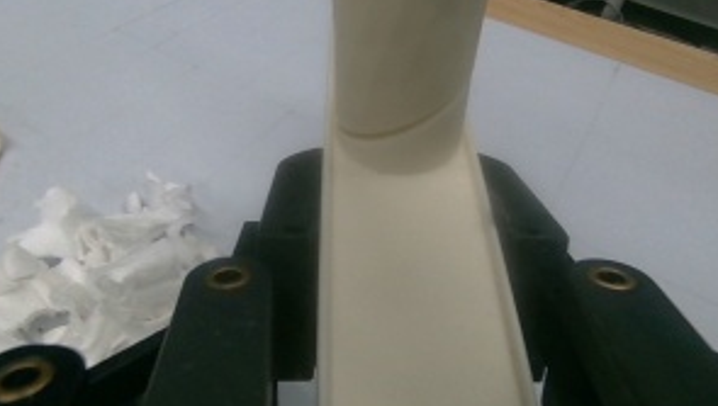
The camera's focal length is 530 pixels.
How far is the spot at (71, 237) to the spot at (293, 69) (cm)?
about 13.7 cm
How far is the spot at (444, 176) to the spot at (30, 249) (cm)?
about 15.0 cm
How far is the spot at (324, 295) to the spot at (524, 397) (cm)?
about 2.9 cm
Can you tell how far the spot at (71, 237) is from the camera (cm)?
about 17.4 cm
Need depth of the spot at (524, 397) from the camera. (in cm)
about 6.7 cm
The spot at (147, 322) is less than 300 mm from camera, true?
yes
